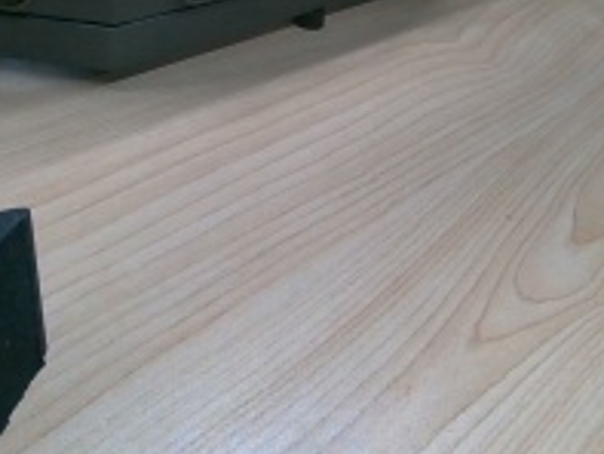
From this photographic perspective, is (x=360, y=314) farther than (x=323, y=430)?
Yes

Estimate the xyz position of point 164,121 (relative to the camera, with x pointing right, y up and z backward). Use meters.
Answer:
(-0.057, 0.043, -0.270)

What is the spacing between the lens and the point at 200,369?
0.18 metres

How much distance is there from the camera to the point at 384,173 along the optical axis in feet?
0.88

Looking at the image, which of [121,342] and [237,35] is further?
[237,35]

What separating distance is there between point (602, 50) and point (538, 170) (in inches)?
6.15

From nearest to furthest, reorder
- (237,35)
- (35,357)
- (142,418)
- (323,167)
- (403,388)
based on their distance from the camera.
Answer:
(35,357)
(142,418)
(403,388)
(323,167)
(237,35)

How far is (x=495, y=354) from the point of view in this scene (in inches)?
8.06

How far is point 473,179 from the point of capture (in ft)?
0.90

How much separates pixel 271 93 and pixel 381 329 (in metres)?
0.14

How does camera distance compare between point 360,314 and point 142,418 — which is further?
point 360,314

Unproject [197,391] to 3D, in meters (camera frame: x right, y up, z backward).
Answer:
(-0.028, -0.043, -0.178)

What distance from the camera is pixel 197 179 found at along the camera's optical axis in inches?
9.65

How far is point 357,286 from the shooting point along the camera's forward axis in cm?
21.7

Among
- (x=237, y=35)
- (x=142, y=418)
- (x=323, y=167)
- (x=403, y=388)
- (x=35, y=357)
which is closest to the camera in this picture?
(x=35, y=357)

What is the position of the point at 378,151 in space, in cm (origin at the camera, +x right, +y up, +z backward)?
(3.2, 3.1, -27.8)

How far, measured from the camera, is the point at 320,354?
0.19m

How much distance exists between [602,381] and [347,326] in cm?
7.7

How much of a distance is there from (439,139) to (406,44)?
0.300ft

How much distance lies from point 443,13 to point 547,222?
0.19 metres

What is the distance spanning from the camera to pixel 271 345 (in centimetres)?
19.4

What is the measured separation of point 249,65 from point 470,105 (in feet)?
0.35

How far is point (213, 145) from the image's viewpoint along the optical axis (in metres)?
0.26
